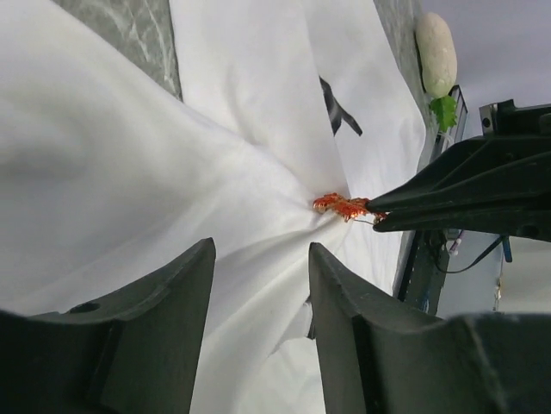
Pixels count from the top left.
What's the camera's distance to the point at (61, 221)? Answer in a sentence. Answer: I'd say 17.0 centimetres.
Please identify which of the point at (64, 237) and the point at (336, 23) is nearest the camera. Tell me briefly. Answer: Going with the point at (64, 237).
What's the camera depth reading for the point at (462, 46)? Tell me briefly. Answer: Roughly 64.3 centimetres from the viewpoint.
